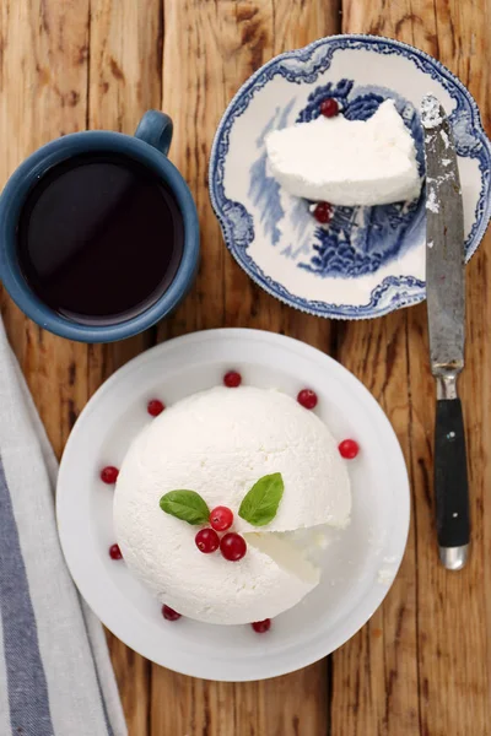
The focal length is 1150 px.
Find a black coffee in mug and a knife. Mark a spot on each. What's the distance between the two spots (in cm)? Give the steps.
Black coffee in mug: pixel (100, 238), depth ≈ 55.9 cm
Knife: pixel (447, 330), depth ≈ 58.3 cm
Difference in the image plane ≈ 17.9 cm
Depth difference = 58.3 - 55.9 = 2.4 cm
Straight-line distance = √(difference in the image plane² + depth difference²) = √(17.9² + 2.4²) = 18.1 cm
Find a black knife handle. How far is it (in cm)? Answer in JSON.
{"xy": [451, 475], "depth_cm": 59.1}
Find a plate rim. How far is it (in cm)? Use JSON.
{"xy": [221, 664], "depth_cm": 59.7}
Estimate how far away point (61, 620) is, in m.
0.613
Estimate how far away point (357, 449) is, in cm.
59.9
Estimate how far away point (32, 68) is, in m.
0.626
